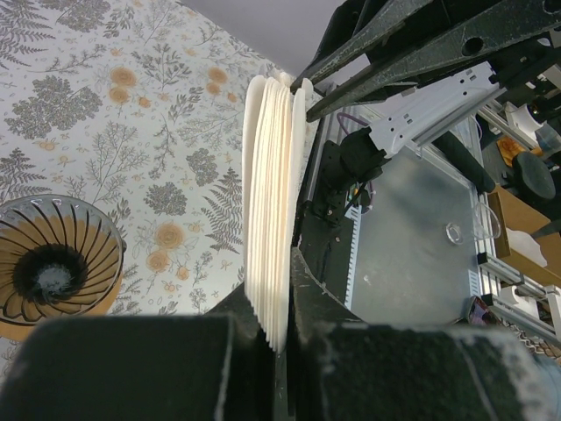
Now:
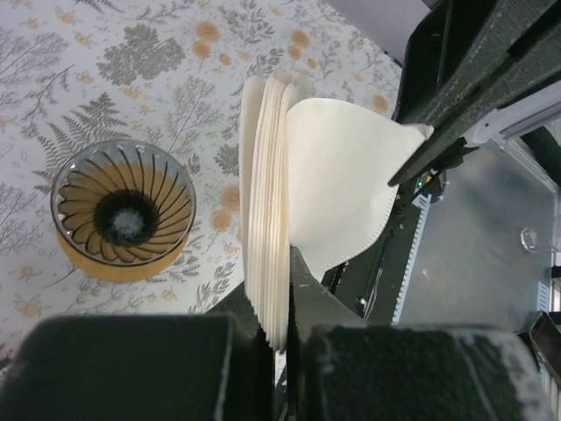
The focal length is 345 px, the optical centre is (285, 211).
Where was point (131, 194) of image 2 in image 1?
[53, 248]
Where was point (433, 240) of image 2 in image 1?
[369, 248]
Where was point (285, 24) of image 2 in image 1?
[201, 64]
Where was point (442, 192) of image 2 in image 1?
[370, 202]
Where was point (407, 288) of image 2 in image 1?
[351, 297]
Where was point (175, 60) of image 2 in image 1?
[92, 107]
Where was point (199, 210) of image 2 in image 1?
[134, 254]
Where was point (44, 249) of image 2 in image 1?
out of view
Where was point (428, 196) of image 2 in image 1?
[358, 207]
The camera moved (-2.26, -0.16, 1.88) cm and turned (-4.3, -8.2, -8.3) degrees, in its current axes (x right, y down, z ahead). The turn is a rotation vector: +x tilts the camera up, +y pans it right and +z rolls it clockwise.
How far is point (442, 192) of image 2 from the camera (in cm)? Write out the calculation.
Match in image 1: (370, 202)
Lens distortion: small
Corrected for the turn = (370, 202) rotated by (4.3, 8.2, 8.3) degrees = (427, 192)
Disparity in x = 427 - 442 = -15 px
Pixels from centre = 427 - 285 = 142 px
Depth = (focal length * move right - pixels from centre * move ahead) / disparity = (345 * (-2.26) - 142 * 1.88) / (-15) = (-779.7 - 266.96) / (-15) = -1046.66 / (-15) = 69.8 cm
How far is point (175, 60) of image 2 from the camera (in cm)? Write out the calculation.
Match in image 1: (92, 107)
Lens distortion: small
Corrected for the turn = (92, 107) rotated by (4.3, 8.2, 8.3) degrees = (166, 63)
Disparity in x = 166 - 175 = -9 px, too small to triangulate
Depth ~ 52.1 cm
